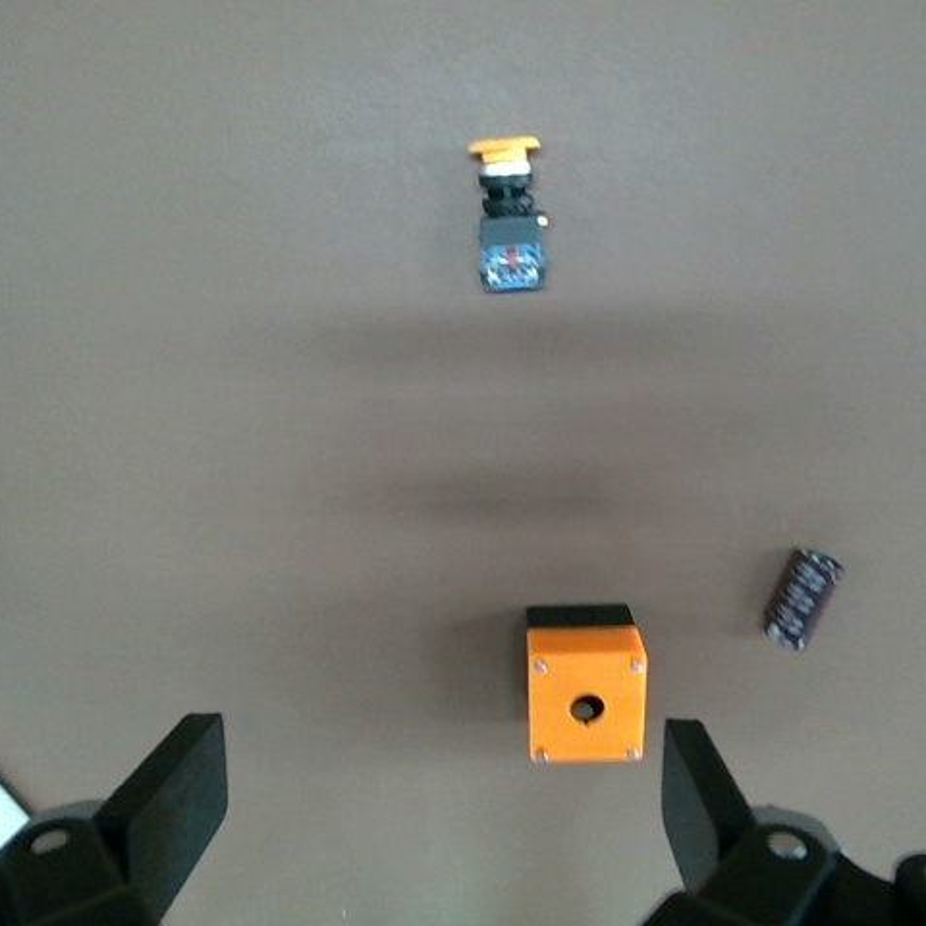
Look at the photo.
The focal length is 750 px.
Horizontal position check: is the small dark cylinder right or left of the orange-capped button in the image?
right
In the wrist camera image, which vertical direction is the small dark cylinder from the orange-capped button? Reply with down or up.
down
